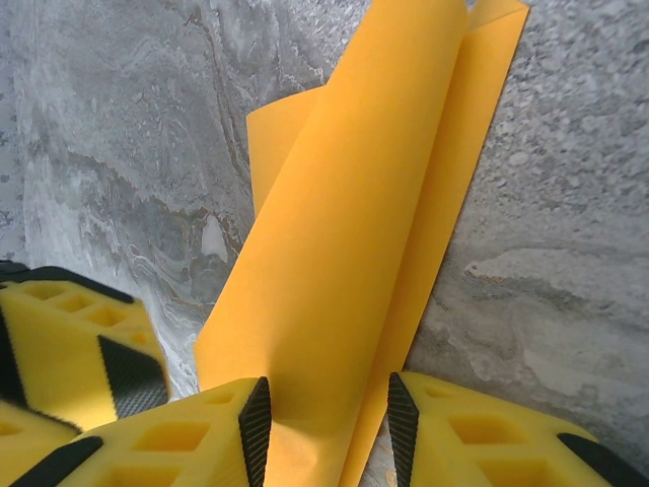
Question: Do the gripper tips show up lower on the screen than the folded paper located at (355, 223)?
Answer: Yes

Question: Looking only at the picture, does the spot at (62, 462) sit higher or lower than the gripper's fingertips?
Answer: Lower

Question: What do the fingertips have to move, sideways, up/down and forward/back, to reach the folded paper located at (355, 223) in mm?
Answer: Right 5mm, up 42mm and forward 4mm

